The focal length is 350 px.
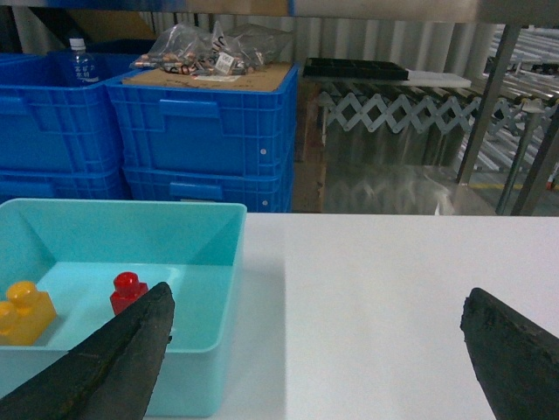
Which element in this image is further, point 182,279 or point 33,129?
point 33,129

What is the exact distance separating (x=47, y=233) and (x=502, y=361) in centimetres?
54.3

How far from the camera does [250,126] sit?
619 millimetres

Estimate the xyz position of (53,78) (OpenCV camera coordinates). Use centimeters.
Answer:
(-60.4, -37.4, 92.4)

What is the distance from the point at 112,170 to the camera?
0.672 metres

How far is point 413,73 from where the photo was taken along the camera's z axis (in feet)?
5.726

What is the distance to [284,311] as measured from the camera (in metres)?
0.439

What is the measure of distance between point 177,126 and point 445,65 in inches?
77.55

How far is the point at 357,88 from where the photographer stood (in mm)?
1532

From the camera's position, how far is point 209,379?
0.940 ft

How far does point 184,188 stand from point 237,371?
40.4 centimetres

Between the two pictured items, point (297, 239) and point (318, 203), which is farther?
point (318, 203)

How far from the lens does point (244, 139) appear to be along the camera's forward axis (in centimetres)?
63.3

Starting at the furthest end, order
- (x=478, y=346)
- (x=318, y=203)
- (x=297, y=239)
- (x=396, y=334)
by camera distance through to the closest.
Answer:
(x=318, y=203), (x=297, y=239), (x=396, y=334), (x=478, y=346)

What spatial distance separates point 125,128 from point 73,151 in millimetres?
100

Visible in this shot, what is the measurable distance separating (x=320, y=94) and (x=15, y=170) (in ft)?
3.726

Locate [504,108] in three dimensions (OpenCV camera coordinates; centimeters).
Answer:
(97.1, -49.0, 152.2)

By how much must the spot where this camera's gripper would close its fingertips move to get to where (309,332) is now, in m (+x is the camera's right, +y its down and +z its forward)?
(0.022, 0.110, 0.311)

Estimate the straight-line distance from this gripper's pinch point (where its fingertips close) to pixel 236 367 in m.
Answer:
0.303

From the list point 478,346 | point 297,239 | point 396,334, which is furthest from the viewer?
point 297,239

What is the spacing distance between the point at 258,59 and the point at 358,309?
0.651 m

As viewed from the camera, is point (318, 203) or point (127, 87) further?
point (318, 203)

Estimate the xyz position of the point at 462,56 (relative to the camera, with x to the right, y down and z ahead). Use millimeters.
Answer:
(1043, -948, 2016)

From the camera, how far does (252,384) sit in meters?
0.352

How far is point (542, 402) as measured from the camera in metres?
0.073

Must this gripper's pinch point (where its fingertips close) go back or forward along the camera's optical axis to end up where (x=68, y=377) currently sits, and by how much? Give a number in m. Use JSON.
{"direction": "back", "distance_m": 0.036}

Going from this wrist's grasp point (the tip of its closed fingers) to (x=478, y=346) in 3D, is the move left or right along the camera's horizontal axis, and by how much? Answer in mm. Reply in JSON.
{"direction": "right", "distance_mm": 43}
